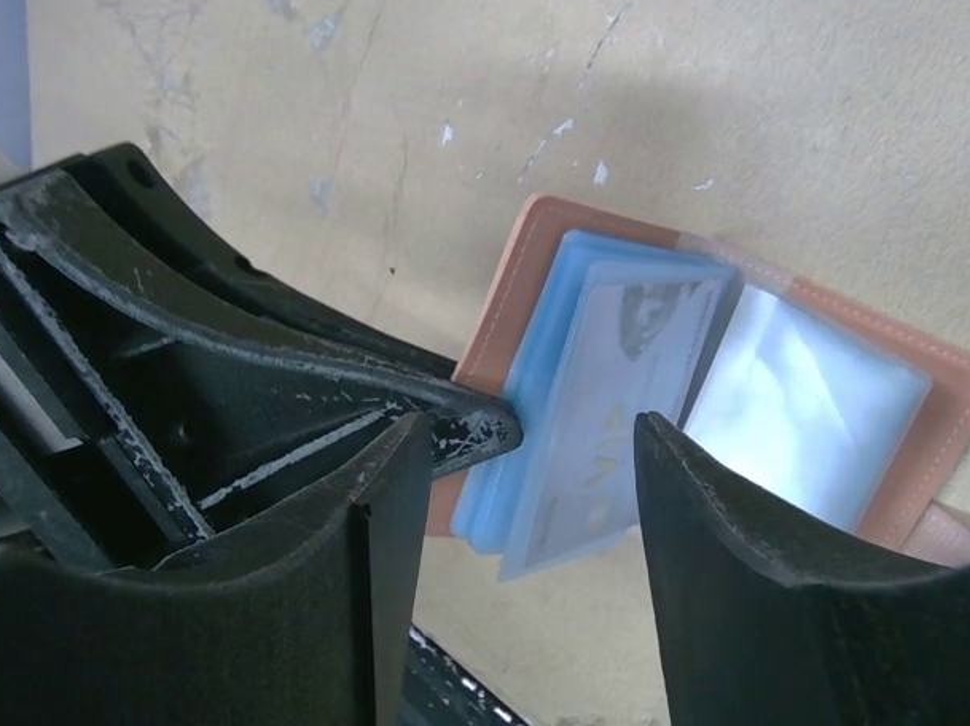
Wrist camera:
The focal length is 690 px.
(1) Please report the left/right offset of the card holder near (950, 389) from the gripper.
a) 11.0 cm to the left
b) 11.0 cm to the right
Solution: b)
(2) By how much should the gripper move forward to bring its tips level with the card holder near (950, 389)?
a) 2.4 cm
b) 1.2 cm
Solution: a)
